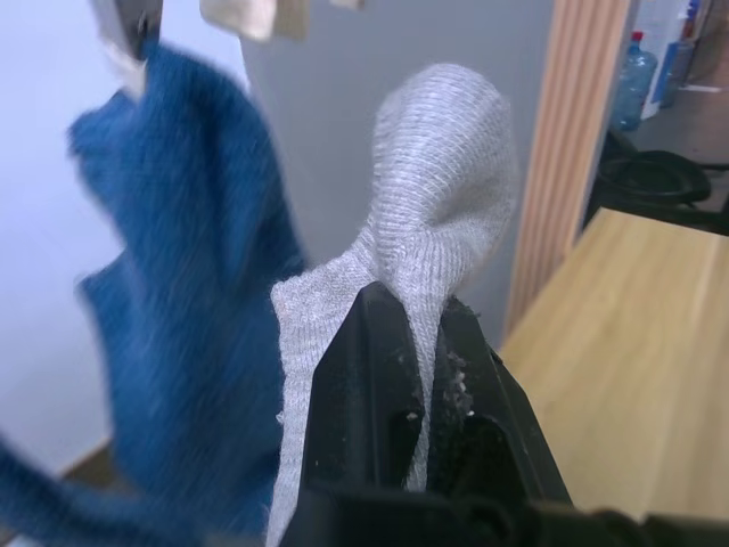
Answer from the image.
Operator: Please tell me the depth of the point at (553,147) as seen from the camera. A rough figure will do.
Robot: 37 centimeters.
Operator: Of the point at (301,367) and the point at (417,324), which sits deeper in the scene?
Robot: The point at (301,367).
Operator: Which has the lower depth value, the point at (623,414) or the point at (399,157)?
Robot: The point at (399,157).
